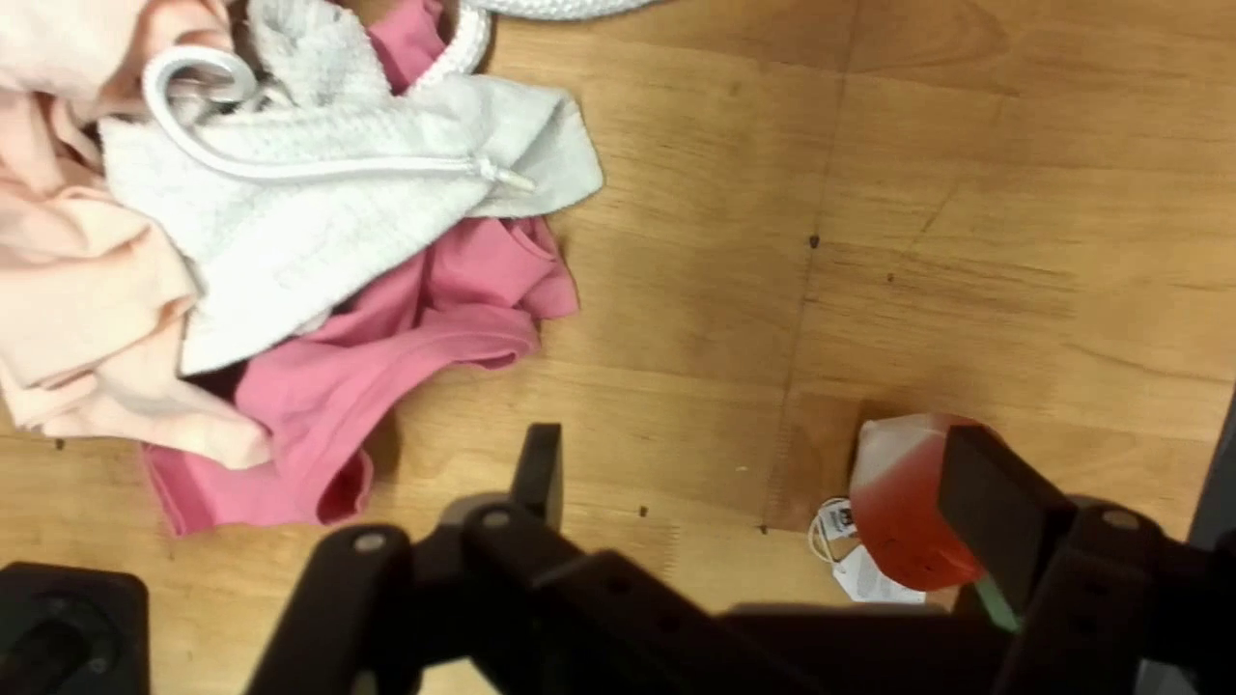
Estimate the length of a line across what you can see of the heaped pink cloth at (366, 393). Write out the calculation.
Physical size: about 22.7 cm
Opposite edges: (164, 512), (569, 274)
Apparent size = sqrt((569 - 164)^2 + (512 - 274)^2) = 470 px
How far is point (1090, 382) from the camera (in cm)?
36.5
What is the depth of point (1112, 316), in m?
0.358
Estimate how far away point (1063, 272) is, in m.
0.352
